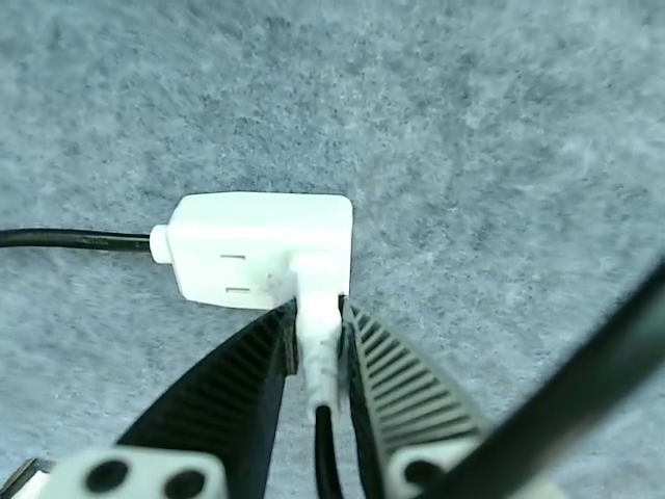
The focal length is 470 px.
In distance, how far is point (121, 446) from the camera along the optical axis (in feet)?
0.26

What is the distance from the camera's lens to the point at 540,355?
161 mm

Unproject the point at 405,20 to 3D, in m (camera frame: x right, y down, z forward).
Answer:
(0.017, -0.054, 0.111)

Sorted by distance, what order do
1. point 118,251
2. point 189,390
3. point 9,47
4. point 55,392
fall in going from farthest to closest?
point 55,392 > point 118,251 > point 9,47 > point 189,390

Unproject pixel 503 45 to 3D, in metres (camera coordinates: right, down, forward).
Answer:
(0.041, -0.049, 0.111)

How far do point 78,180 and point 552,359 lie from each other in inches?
6.47

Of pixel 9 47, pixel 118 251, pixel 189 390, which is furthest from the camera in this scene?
pixel 118 251

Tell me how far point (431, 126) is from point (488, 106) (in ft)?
0.05

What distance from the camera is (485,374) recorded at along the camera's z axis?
0.17 meters

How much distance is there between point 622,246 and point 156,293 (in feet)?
0.49

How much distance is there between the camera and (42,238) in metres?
0.15

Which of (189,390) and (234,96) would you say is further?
(234,96)

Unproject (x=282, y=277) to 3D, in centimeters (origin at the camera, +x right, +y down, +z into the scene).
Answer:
(-1.5, 0.8, 13.8)

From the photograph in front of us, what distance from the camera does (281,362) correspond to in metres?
0.12

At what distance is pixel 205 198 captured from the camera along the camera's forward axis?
0.448ft

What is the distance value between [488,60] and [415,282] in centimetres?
6.8

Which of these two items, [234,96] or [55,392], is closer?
[234,96]

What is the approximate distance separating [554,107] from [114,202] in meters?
0.13

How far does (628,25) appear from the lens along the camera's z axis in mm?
106

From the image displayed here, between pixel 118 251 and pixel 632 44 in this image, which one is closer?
pixel 632 44

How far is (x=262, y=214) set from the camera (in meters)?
0.13

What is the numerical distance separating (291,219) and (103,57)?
0.212 feet

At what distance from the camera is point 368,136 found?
127 mm
